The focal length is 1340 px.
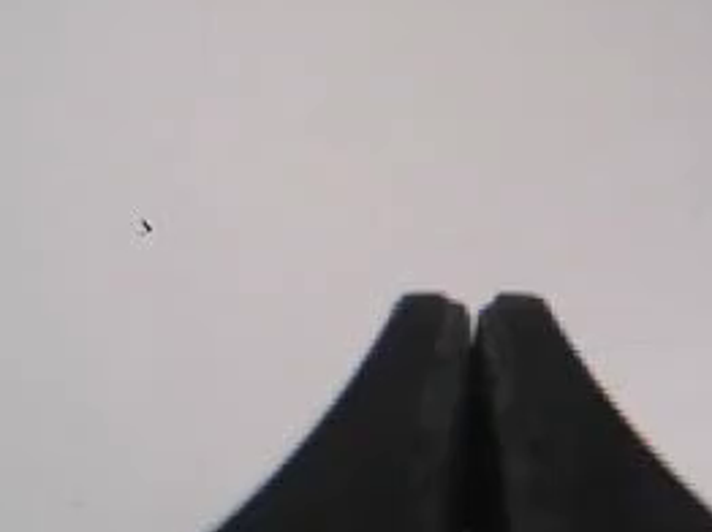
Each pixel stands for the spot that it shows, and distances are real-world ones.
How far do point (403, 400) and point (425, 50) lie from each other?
41.3 centimetres

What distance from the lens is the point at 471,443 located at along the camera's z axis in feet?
0.323

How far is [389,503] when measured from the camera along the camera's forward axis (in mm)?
82

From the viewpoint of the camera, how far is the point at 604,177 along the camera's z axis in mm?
427

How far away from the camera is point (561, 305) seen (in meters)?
0.385

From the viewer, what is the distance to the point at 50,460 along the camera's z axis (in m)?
0.361

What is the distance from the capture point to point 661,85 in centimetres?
46.5

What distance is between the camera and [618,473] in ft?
0.279

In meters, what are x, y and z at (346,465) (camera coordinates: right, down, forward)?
(0.000, 0.012, 0.087)

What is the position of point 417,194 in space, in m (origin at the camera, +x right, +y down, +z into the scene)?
(0.020, -0.023, 0.431)

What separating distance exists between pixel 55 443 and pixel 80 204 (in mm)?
102

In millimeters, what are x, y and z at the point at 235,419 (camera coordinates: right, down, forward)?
(-31, 40, 365)

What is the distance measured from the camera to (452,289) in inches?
15.54

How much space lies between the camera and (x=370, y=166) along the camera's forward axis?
444 mm

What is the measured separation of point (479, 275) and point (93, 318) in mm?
113

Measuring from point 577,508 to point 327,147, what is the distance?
0.379 m

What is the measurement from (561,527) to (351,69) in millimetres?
422

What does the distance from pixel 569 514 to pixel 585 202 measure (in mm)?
346
